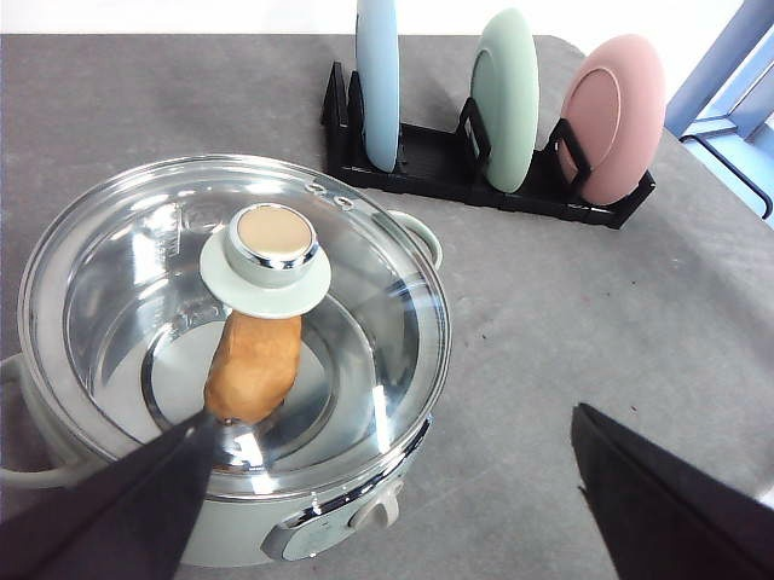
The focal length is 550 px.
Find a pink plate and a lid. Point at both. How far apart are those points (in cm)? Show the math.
Pink plate: at (613, 105), depth ≈ 63.3 cm
Lid: at (122, 319), depth ≈ 37.4 cm
Difference in the image plane ≈ 49.3 cm
Depth difference = 63.3 − 37.4 = 25.9 cm
Distance = √(difference in the image plane² + depth difference²) = √(49.3² + 25.9²) = 55.7 cm
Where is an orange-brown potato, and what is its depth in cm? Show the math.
Position in the image: (254, 367)
Edge pixels: (213, 361), (296, 372)
Size in the image = √((296 − 213)² + (372 − 361)²) = 84 px
True size ≈ 5.2 cm
Depth = focal length × true size ÷ size in the image = 550 × 5.2 ÷ 84 = 34.0 cm
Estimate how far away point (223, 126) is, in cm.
63.7
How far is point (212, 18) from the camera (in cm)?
73.8
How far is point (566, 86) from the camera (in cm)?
98.9
